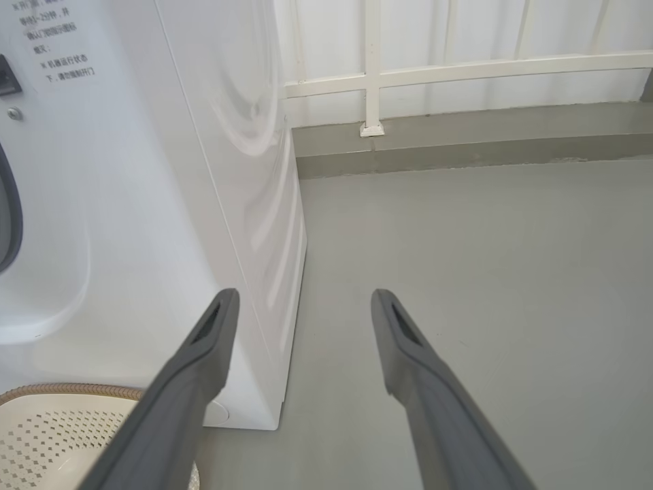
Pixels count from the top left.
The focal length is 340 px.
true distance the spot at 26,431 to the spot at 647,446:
748 mm.
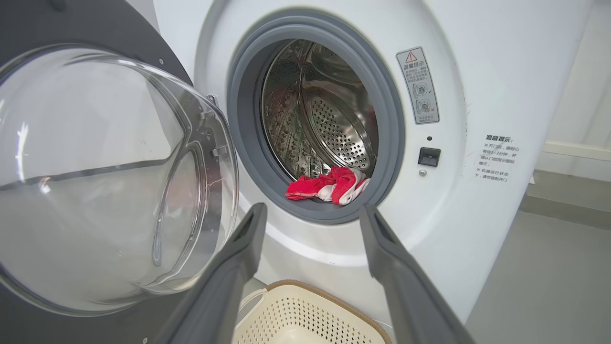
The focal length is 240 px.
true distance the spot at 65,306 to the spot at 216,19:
406 mm.
